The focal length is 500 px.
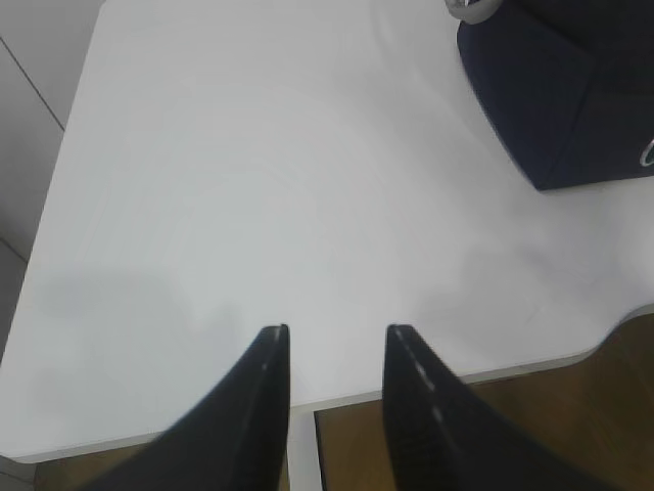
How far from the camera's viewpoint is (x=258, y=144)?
0.488 m

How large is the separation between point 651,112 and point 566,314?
0.146 meters

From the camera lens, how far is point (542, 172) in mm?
391

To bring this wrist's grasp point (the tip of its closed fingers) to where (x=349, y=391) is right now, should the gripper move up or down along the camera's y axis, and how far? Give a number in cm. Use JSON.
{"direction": "down", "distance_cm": 7.6}

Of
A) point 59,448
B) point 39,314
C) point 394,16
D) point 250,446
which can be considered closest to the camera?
point 250,446

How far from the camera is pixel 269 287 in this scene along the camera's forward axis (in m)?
0.389

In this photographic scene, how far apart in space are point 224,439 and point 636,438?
113.5cm

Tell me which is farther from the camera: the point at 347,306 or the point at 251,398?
the point at 347,306

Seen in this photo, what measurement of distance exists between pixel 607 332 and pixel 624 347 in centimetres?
86.4

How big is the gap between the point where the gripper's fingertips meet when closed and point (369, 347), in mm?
237

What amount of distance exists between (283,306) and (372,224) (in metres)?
0.100

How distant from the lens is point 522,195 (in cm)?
41.3

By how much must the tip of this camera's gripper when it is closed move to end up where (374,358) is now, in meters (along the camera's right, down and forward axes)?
(0.030, 0.057, 0.225)

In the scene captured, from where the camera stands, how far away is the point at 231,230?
1.402ft

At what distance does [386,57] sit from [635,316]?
34.8 centimetres

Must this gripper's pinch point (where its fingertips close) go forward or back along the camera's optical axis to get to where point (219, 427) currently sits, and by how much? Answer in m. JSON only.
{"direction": "back", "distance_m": 0.045}

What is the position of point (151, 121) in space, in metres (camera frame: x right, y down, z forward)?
(-0.183, -0.112, 0.528)

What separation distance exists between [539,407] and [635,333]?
0.896 ft

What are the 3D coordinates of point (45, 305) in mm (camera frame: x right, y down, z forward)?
(-224, 61, 404)

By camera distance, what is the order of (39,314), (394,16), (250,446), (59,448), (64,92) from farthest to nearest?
(64,92), (394,16), (39,314), (59,448), (250,446)

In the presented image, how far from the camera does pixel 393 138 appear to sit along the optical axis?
47.0cm

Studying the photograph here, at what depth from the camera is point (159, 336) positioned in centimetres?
37.5

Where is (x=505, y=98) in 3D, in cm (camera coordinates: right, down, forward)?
(15.0, -10.9, 42.6)

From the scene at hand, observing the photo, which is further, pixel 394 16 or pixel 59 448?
pixel 394 16

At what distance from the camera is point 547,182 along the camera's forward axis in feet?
1.299

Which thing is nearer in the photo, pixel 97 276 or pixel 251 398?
pixel 251 398

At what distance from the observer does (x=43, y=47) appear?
2.297ft
